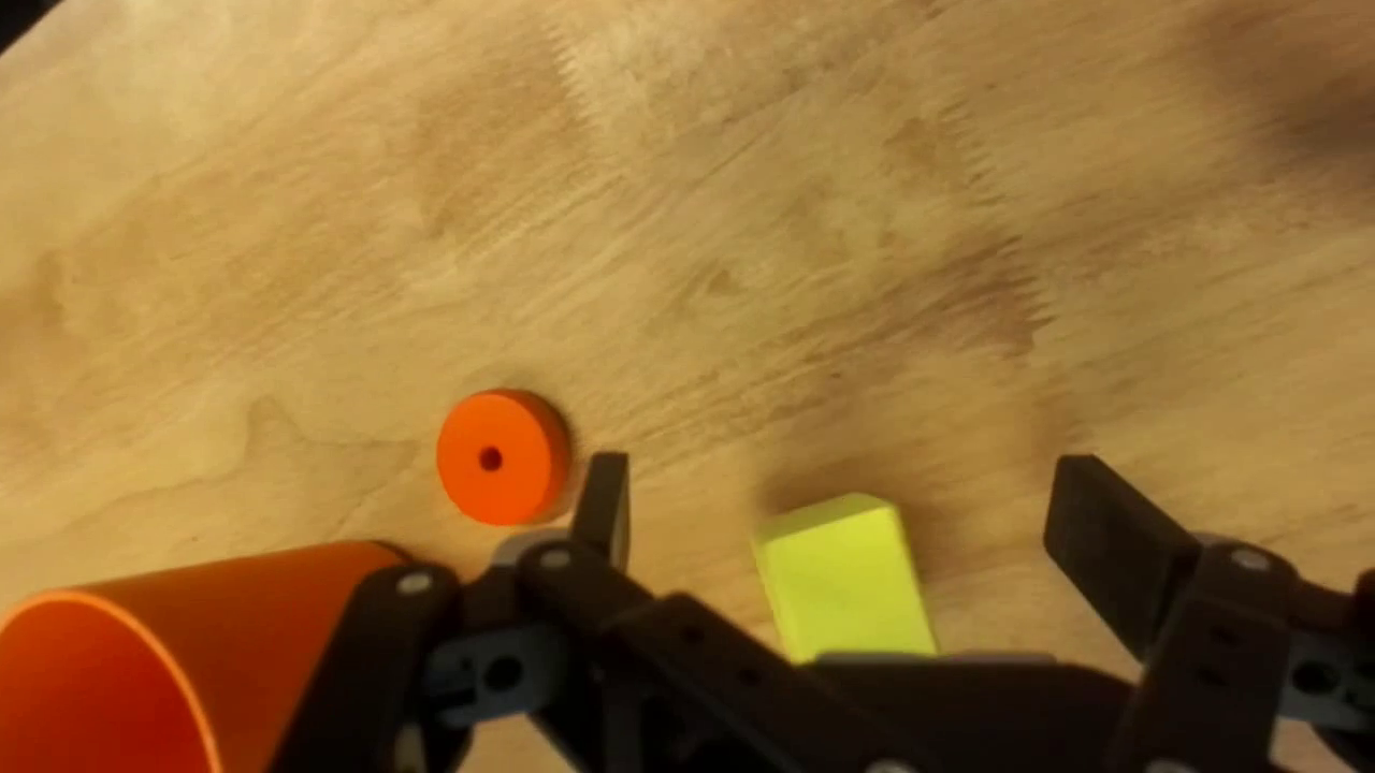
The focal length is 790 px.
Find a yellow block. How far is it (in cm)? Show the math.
Location: (848, 592)
Edge pixels: (771, 607), (914, 567)
Span in pixels = √((914 - 771)² + (607 - 567)²) = 148 px
True span ≈ 3.0 cm
Depth = focal length × true span / span in pixels = 790 × 3.0 / 148 = 16.0 cm
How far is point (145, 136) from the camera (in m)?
0.26
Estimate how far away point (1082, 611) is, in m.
0.17
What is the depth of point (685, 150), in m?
0.20
